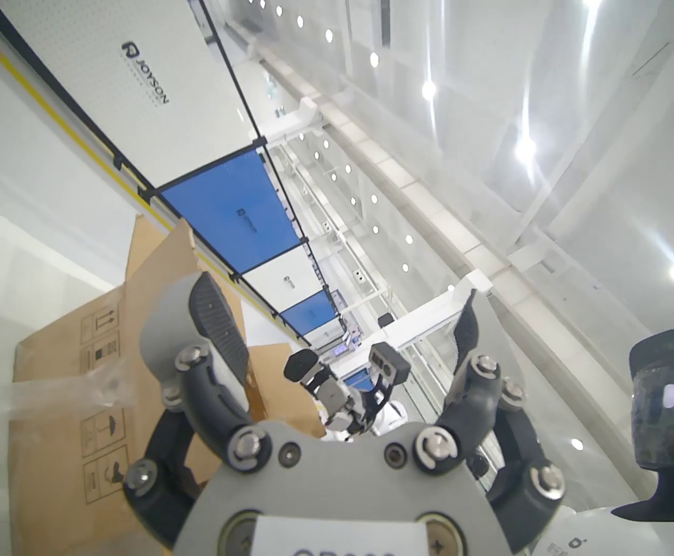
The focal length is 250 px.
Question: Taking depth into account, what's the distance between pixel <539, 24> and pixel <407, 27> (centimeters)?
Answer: 253.3 centimeters

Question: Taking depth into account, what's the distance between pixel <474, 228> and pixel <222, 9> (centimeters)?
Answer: 1111.1 centimeters

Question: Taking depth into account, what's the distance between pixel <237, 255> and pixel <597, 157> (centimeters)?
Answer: 502.0 centimeters

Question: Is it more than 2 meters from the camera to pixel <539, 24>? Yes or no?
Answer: yes

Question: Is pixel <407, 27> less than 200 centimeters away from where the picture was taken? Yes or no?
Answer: no

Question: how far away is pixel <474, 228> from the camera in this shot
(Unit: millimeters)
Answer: 5628 millimeters

